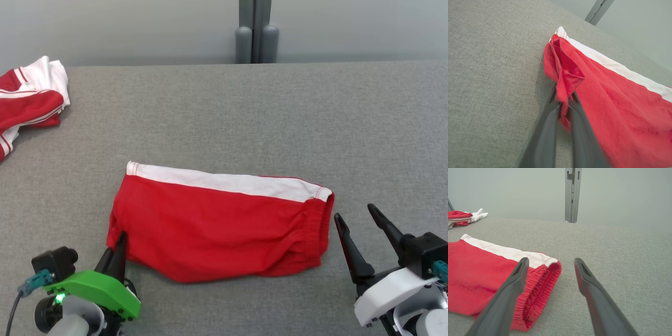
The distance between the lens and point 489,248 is 0.267 meters.
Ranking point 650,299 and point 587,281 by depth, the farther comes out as point 650,299.
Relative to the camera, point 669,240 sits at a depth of 0.333 meters.
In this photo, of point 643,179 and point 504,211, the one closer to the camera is point 643,179.
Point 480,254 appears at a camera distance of 0.252 meters.
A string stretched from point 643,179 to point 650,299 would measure 0.568 meters.
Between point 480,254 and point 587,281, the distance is 0.267 meters.
